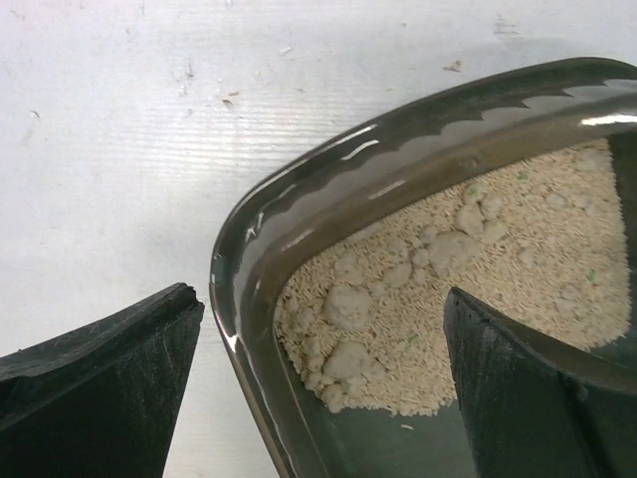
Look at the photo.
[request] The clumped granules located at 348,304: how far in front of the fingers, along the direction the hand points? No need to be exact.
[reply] About 0.05 m, forward only.
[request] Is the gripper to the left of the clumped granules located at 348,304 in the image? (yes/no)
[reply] Yes.
